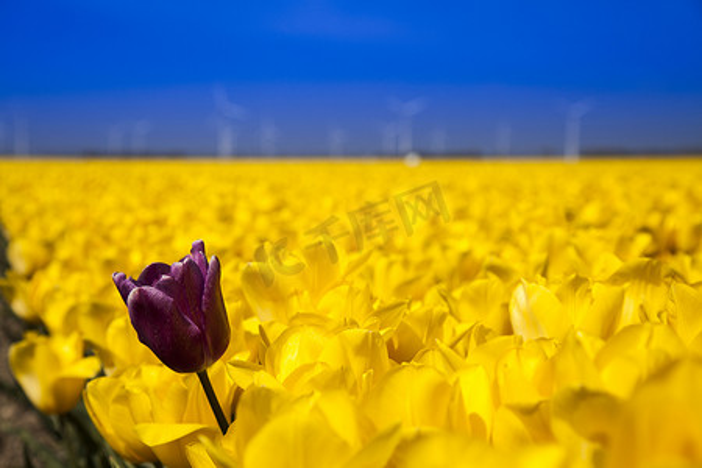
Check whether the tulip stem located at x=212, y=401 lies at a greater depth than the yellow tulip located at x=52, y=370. nope
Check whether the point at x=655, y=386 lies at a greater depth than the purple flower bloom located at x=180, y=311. nope
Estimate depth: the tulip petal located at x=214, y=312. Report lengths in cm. 46.1
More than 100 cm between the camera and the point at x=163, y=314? nope
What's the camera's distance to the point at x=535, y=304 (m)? 0.514
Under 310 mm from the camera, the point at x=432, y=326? nope
